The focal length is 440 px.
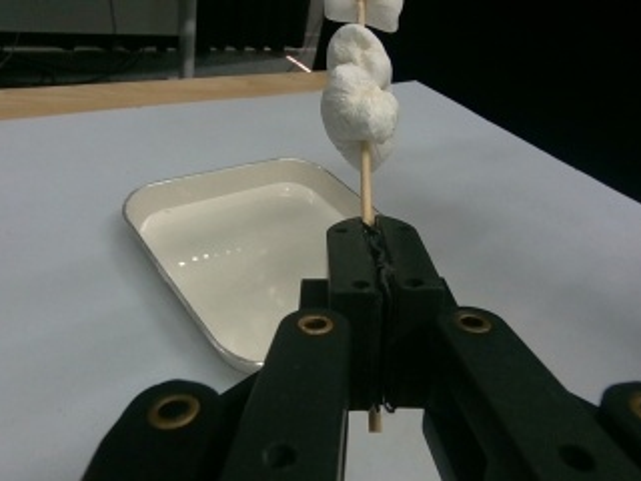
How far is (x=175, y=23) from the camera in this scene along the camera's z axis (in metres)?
1.626

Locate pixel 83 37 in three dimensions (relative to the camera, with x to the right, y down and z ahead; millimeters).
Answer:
(-909, -780, 1657)

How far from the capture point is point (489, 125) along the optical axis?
555 millimetres

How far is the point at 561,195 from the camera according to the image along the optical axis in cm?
44.2

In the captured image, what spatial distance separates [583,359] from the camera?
26.4cm

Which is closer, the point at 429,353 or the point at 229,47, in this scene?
the point at 429,353

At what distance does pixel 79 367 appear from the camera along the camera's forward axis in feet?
0.614

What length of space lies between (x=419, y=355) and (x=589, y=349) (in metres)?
0.251

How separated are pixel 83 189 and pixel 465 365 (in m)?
0.281

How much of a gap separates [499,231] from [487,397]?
1.077ft

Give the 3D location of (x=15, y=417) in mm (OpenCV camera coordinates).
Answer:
(-117, 68, 166)

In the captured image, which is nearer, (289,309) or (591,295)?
(289,309)

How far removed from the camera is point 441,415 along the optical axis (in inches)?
2.87

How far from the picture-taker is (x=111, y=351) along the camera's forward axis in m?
0.196

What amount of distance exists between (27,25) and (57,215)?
1.542m

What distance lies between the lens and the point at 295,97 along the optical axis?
1.551 feet

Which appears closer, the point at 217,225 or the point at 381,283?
the point at 381,283

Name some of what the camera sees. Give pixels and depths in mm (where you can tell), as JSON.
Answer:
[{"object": "tray", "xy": [151, 195], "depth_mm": 265}, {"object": "wooden skewer", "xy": [363, 191]}]
